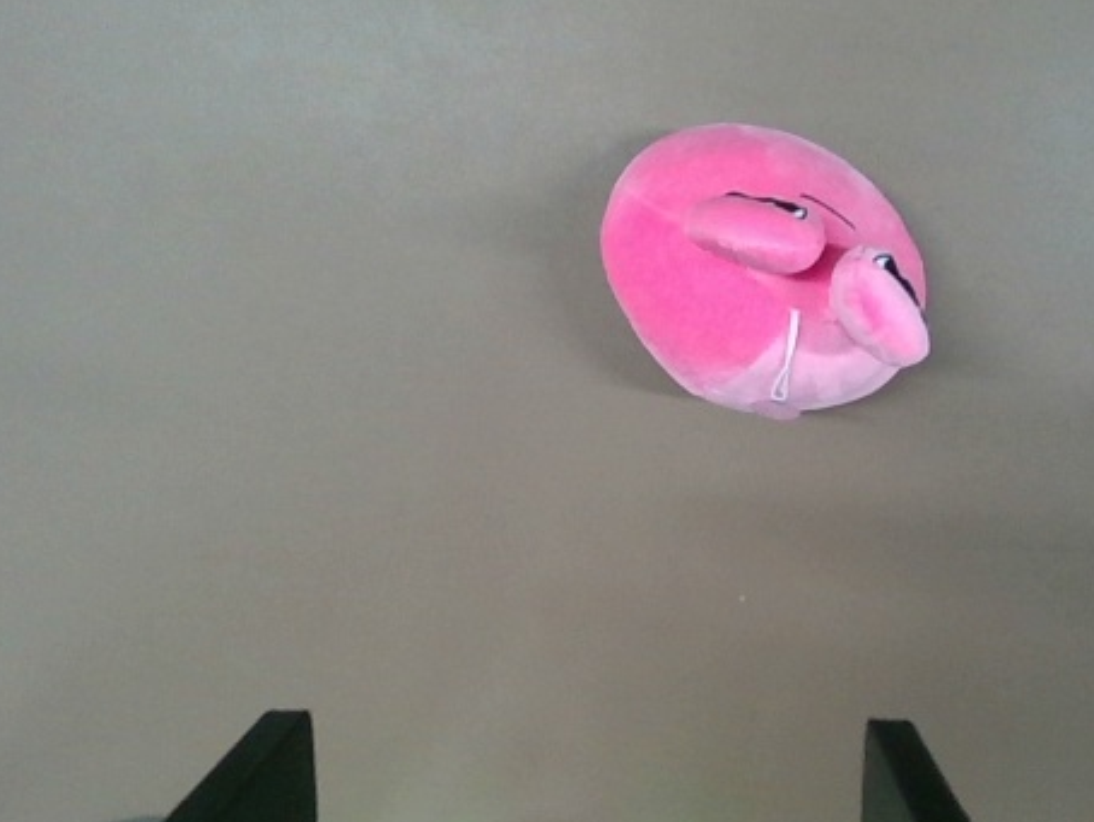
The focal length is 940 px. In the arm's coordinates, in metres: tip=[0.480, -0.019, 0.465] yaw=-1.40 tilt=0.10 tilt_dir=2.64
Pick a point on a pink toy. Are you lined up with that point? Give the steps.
Pink toy: pixel (767, 271)
Going straight down, the gripper lands at: (677, 403)
Gap right in the image ≈ 0.048 m
Gap up in the image ≈ 0.086 m
Image right, in the arm's axes = (cos(yaw), sin(yaw)) = (cos(-1.40), sin(-1.40)) = (0.170, -0.985)
Image up, in the arm's axes = (-sin(yaw), cos(yaw)) = (0.985, 0.170)
Move = gap right · image right + gap up · image up = 0.048 · (0.170, -0.985) + 0.086 · (0.985, 0.170) = (0.093, -0.033) m
Goal = tip + move = (0.480, -0.019) + (0.093, -0.033) = (0.573, -0.052) m
Distance to move = √(0.093² + (-0.033)²) = 0.099 m
Lined up (within 0.02 m)? 0.099 ≥ 0.02, so no
